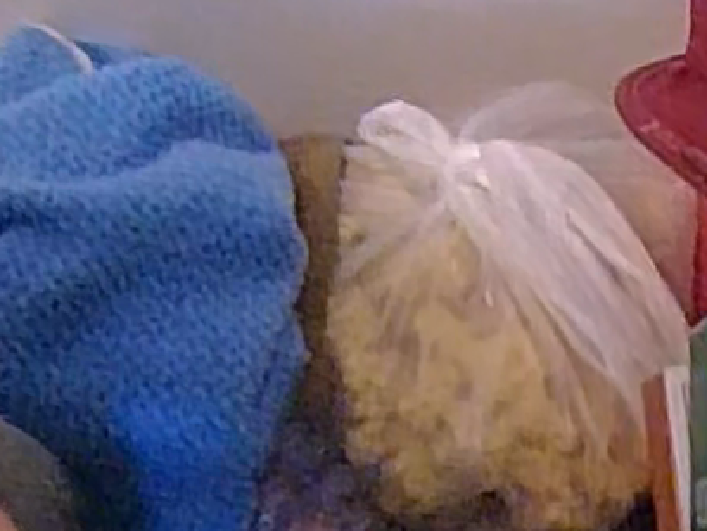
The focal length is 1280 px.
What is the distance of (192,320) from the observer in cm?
53.6

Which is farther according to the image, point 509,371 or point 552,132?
point 552,132

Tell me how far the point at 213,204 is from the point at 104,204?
47mm

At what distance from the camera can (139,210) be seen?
537mm

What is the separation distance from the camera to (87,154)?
0.558 meters

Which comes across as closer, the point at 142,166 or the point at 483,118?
the point at 142,166

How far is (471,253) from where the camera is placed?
0.581 meters

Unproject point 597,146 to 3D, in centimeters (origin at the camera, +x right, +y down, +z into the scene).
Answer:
(11.3, -5.5, 60.9)

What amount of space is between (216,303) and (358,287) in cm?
8.4

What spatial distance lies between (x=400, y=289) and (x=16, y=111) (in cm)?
19.3

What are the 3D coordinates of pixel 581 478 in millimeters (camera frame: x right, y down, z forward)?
(95, 89, 536)

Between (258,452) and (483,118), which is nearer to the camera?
(258,452)

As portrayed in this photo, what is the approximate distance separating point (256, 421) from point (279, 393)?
16 millimetres

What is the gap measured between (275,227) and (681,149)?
19.7cm

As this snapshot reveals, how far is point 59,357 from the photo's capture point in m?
0.521

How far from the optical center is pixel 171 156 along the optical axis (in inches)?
22.44

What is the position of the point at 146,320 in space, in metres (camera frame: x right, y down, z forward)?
(-0.086, 0.023, 0.527)

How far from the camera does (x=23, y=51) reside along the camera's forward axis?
67.9cm

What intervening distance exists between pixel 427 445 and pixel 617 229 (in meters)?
0.121

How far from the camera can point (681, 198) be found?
1.930 feet

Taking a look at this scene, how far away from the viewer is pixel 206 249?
538 mm
